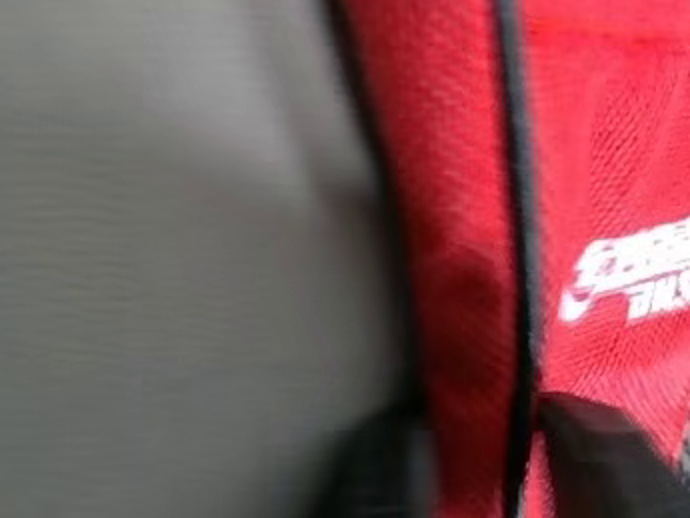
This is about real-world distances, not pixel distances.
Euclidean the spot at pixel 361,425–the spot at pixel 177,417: 2.3 cm.
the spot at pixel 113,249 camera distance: 7.7 cm.
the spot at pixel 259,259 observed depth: 8.8 cm.
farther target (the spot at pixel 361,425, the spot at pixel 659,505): The spot at pixel 361,425.
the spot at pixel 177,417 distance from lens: 8.4 cm.
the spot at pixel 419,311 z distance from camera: 9.6 cm.
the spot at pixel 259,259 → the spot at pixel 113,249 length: 1.6 cm.
